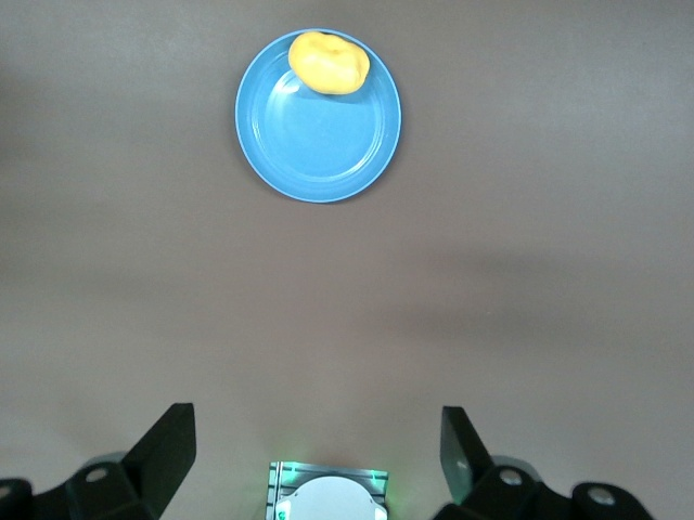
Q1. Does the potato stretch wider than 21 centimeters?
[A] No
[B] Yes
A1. A

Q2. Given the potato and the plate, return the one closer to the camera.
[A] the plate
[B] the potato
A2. B

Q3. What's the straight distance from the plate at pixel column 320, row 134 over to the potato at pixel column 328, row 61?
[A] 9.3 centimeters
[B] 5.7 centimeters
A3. A

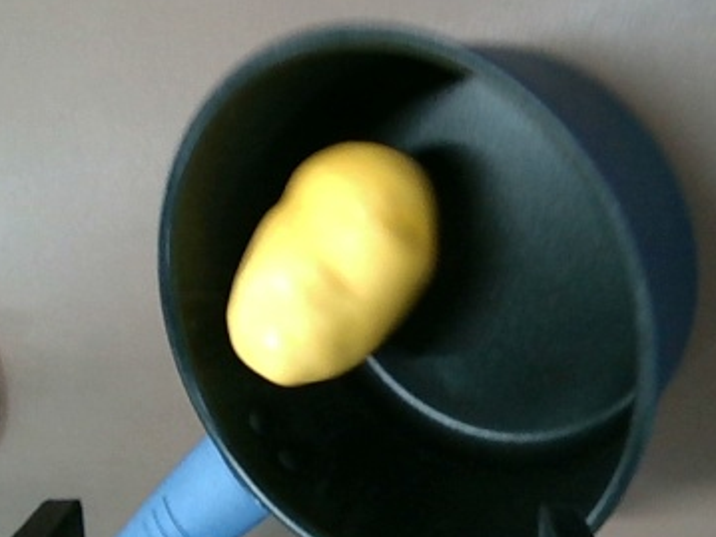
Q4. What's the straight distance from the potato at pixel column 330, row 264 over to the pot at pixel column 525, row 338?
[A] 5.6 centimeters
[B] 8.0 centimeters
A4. B

